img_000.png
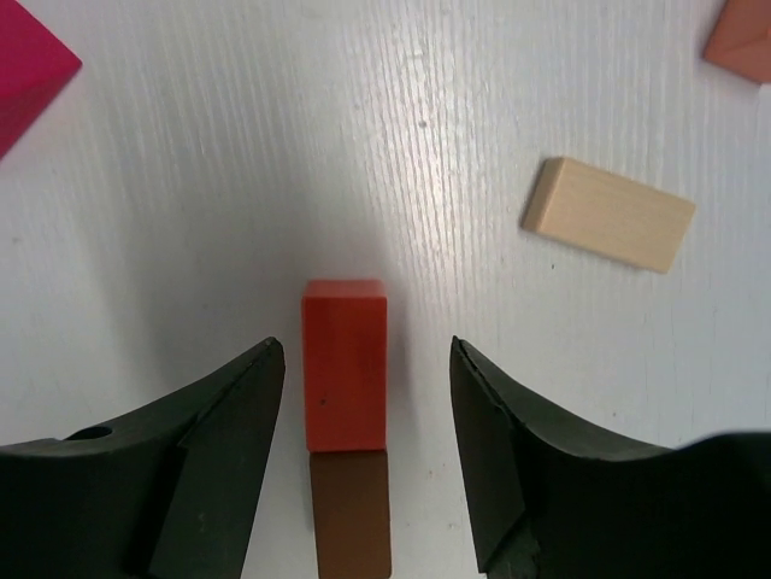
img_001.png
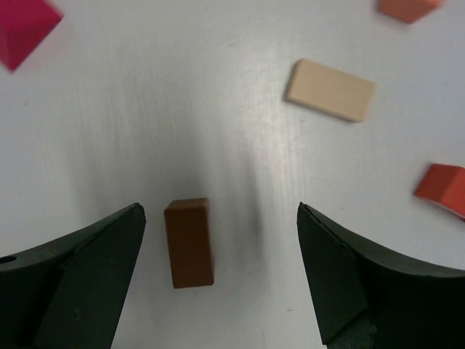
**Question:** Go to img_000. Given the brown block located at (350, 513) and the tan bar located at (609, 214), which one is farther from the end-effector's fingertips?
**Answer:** The tan bar.

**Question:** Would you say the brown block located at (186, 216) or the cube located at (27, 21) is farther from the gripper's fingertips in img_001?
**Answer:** The cube.

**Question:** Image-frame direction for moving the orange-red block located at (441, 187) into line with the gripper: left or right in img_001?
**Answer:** Left.

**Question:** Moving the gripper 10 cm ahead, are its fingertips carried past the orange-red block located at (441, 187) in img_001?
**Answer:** Yes.

